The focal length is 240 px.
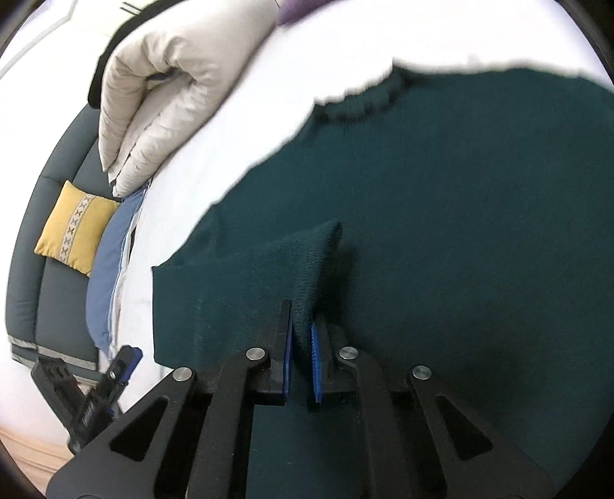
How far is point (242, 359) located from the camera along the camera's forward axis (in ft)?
0.256

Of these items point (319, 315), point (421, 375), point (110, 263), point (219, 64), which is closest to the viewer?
point (421, 375)

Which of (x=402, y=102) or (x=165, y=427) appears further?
(x=402, y=102)

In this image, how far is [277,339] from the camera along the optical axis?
93mm

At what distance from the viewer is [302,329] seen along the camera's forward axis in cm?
11.0

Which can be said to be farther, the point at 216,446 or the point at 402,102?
the point at 402,102

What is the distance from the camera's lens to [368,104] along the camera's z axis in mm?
181

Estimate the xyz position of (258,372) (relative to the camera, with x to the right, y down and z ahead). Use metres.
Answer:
(-0.016, 0.040, 0.076)

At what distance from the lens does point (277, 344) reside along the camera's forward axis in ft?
0.294

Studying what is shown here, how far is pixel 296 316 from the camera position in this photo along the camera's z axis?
0.114 m

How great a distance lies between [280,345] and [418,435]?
61 millimetres

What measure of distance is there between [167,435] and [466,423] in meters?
0.085

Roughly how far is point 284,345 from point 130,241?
1.057 meters

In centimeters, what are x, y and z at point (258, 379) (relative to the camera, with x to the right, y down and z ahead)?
(-1.6, 4.2, 7.3)

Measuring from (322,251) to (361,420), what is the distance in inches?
3.44

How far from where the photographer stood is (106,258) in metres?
0.884

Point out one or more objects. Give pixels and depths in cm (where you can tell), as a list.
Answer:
- yellow cushion (76,227)
- garment (460,192)
- grey sofa (57,307)
- blue cloth (111,261): 86.5 cm

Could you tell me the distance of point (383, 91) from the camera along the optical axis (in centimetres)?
17.1
